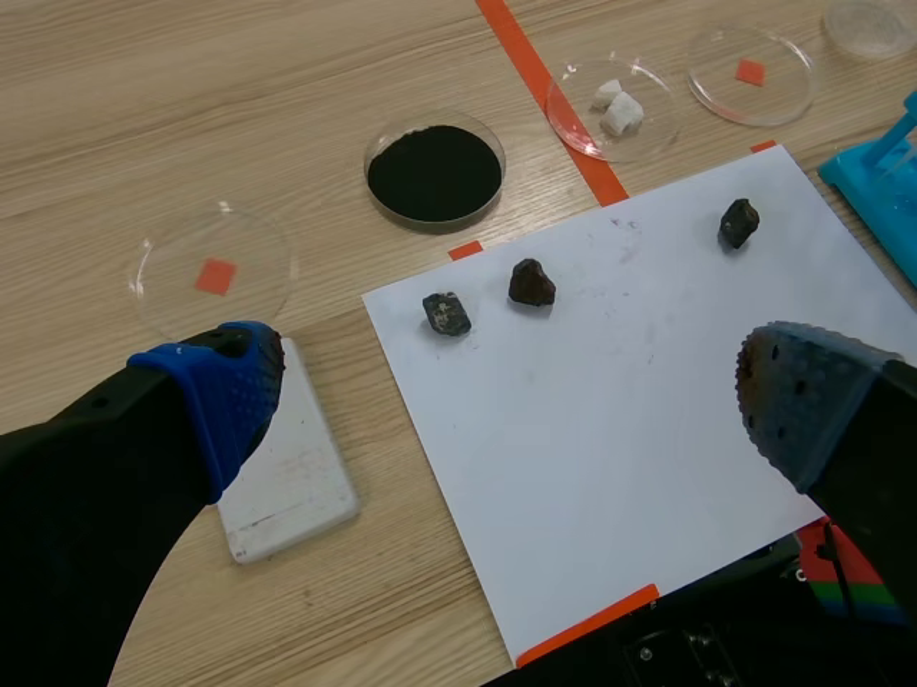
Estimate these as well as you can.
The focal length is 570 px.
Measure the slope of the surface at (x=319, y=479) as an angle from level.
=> approximately 0 deg
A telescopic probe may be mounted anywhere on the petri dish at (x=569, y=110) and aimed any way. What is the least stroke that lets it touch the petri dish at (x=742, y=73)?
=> approximately 0.018 meters
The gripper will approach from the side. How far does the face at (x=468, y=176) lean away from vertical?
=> approximately 88 deg
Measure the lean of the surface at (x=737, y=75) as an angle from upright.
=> approximately 90 deg
